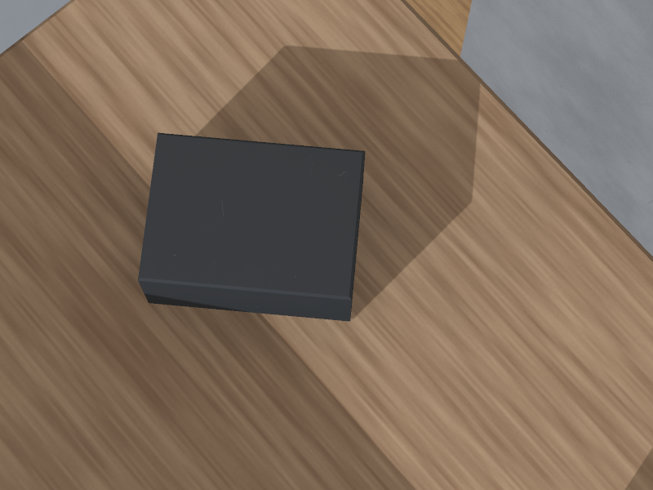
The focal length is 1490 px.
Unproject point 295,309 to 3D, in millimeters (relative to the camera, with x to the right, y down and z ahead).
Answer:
(-10, 20, 459)

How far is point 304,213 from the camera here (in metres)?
0.448

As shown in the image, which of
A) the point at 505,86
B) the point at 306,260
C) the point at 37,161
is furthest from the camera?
the point at 505,86

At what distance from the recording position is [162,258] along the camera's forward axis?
44.4 cm

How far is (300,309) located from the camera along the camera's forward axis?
45.9 centimetres

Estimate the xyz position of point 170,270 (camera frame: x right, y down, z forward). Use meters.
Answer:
(-0.046, 0.008, 0.443)

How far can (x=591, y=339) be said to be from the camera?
0.467 metres

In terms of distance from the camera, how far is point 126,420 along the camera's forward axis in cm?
46.0

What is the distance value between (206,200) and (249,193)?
1.3 centimetres

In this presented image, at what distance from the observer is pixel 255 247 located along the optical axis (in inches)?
17.53

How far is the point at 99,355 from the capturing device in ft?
1.529

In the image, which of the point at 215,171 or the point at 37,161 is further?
the point at 37,161

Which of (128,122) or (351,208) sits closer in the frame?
(351,208)

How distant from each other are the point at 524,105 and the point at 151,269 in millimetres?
513

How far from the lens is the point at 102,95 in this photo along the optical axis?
1.609ft

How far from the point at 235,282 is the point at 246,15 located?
104 mm

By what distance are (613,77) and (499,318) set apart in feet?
1.146
